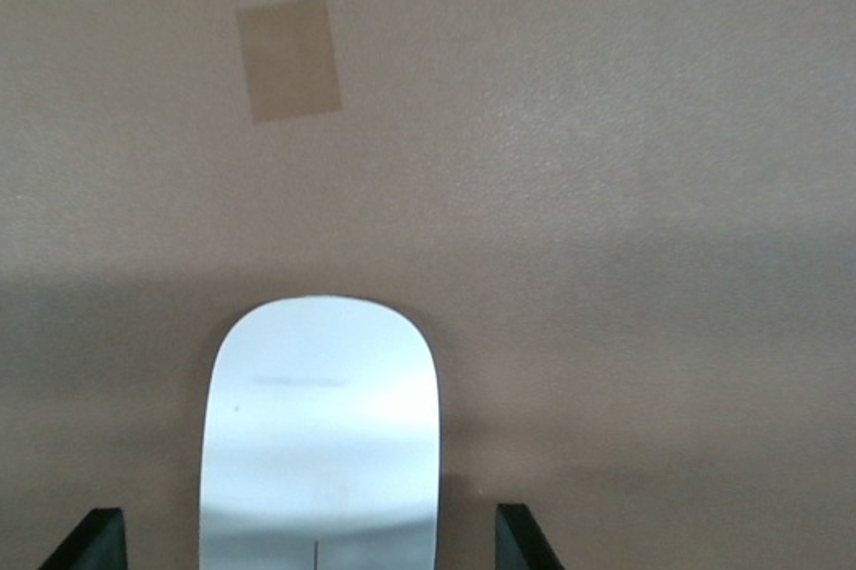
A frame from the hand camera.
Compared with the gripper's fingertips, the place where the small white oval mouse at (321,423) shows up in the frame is higher.
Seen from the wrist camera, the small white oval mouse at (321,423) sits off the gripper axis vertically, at 3cm up.
